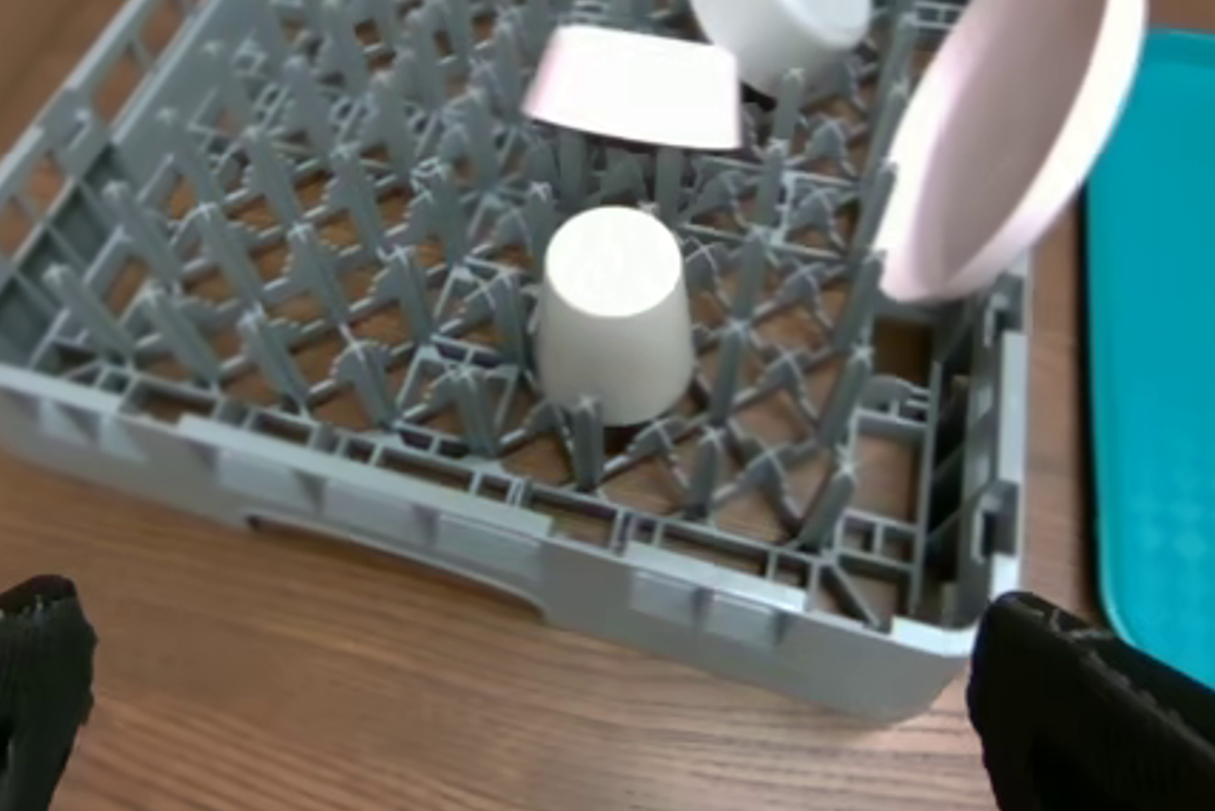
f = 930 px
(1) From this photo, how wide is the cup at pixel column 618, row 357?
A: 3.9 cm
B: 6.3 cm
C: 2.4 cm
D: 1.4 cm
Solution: B
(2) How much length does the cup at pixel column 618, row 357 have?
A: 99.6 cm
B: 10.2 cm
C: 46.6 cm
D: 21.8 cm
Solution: B
